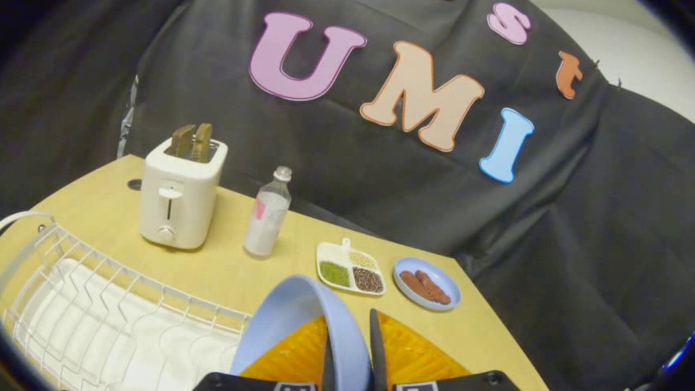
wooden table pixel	(225, 266)
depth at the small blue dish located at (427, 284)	56.3 centimetres
